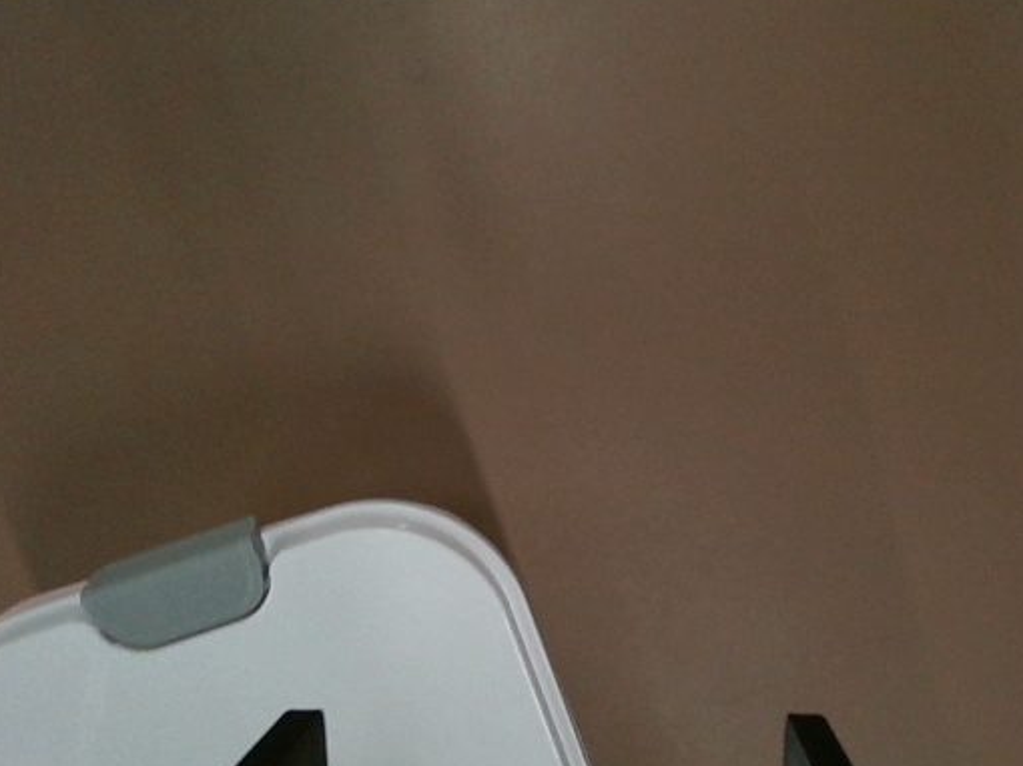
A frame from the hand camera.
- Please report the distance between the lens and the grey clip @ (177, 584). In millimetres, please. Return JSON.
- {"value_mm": 286}
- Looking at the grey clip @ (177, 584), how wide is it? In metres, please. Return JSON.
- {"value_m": 0.036}
